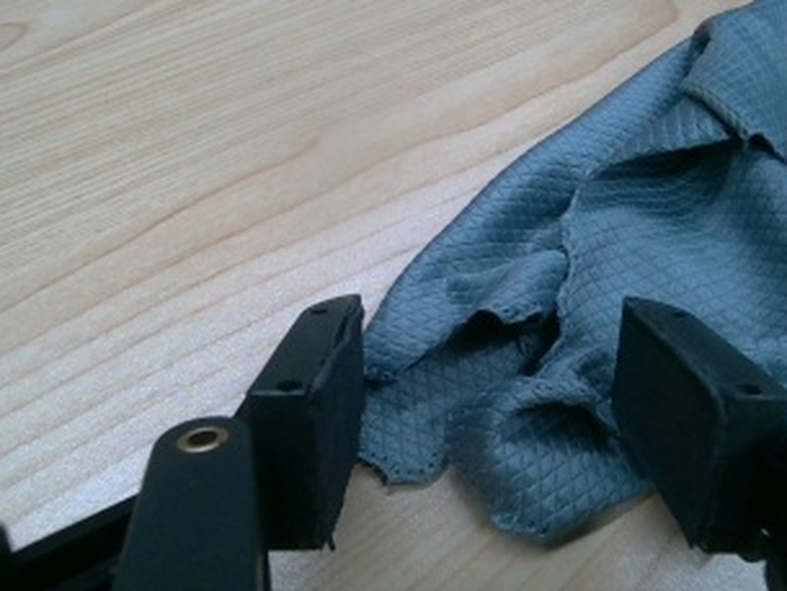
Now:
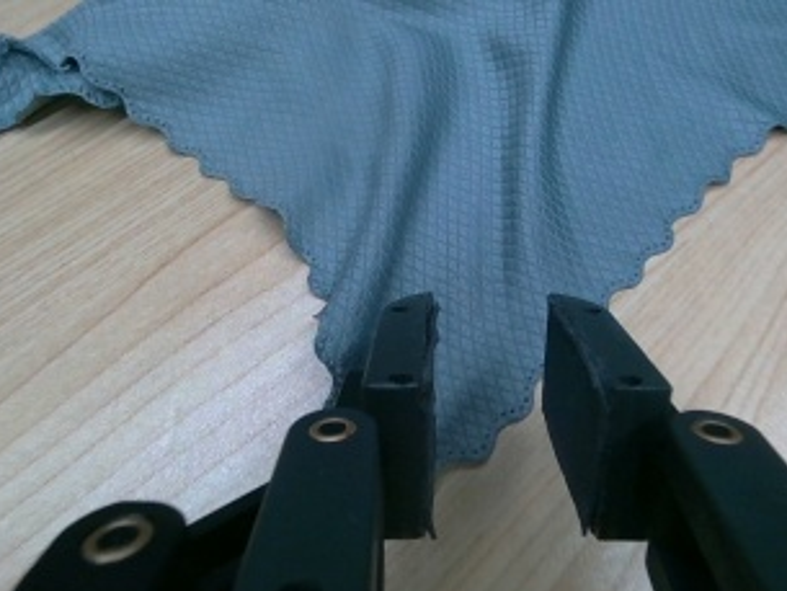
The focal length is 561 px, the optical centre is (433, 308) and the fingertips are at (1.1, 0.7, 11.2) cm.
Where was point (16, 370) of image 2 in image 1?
[5, 292]
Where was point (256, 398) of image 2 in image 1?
[256, 351]
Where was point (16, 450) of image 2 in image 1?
out of view
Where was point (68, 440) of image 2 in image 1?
[47, 368]
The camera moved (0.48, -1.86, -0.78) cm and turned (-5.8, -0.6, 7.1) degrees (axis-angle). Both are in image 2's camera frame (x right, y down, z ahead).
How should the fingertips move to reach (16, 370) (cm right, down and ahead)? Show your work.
In image 1: (5, 292)
Lens distortion: small
Without the rotation = (5, 292) rotated by (5.8, 0.6, -7.1) degrees = (11, 288)
Disparity in y = 288 - 370 = -82 px
Pixels from centre = 288 - 308 = -20 px
Depth = (focal length · move down - pixels from centre · move ahead) / disparity = (561 · (-1.86) - (-20) · (-0.78)) / (-82) = (-1043.46 - 15.6) / (-82) = -1059.06 / (-82) = 12.9 cm
Right of the camera = (x - centre x) · depth / focal length = (16 - 433) · 12.9 / 561 = -9.6 cm
Down from the camera = (y - centre y) · depth / focal length = (370 - 308) · 12.9 / 561 = 1.4 cm
From the fingertips = (right, down, depth) - fingertips = (-9.6, 1.4, 12.9) - (1.1, 0.7, 11.2) = (-10.7, 0.7, 1.7) cm
If I closed now, would that point be between the fingertips? no
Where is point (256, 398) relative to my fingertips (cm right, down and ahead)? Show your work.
In image 1: (256, 351)
Lens distortion: small
Without the rotation = (256, 351) rotated by (5.8, 0.6, -7.1) degrees = (266, 315)
Disparity in y = 315 - 398 = -83 px
Pixels from centre = 315 - 308 = 7 px
Depth = (focal length · move down - pixels from centre · move ahead) / disparity = (561 · (-1.86) - 7 · (-0.78)) / (-83) = (-1043.46 - (-5.46)) / (-83) = -1038 / (-83) = 12.5 cm
Right of the camera = (x - centre x) · depth / focal length = (256 - 433) · 12.5 / 561 = -3.9 cm
Down from the camera = (y - centre y) · depth / focal length = (398 - 308) · 12.5 / 561 = 2.0 cm
From the fingertips = (right, down, depth) - fingertips = (-3.9, 2.0, 12.5) - (1.1, 0.7, 11.2) = (-5.0, 1.3, 1.3) cm
If I closed now, would that point be between the fingertips? maybe
